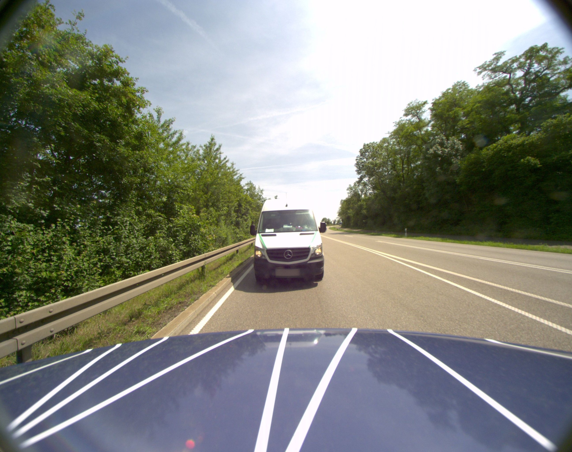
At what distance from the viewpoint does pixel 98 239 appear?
565cm

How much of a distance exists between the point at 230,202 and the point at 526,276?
1664 cm

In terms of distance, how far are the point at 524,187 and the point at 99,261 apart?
27423 mm

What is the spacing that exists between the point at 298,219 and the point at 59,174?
618cm

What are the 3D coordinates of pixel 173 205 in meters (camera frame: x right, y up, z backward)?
(-5.44, 1.10, -9.58)

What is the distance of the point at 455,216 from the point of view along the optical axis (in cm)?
2896

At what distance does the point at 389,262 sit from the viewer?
8.60 metres

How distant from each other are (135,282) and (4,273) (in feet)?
9.27

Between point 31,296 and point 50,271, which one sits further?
point 50,271

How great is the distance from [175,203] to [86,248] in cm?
453

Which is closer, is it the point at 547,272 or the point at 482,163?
the point at 547,272

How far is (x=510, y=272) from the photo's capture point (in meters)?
6.35

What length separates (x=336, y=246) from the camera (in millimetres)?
15586

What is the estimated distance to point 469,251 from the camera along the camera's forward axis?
436 inches

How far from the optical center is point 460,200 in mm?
24732

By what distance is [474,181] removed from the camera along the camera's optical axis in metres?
19.3

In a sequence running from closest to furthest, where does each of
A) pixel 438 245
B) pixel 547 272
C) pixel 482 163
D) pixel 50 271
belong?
pixel 50 271 < pixel 547 272 < pixel 438 245 < pixel 482 163

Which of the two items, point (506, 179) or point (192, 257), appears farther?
point (506, 179)

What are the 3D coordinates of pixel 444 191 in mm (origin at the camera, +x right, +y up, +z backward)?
(18216, 4277, -23236)

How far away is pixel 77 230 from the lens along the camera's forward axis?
502cm

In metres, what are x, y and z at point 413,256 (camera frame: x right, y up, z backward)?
(6.23, -1.41, -9.90)

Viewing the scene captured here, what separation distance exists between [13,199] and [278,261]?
5103 millimetres

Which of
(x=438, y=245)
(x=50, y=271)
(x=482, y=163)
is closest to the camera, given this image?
(x=50, y=271)
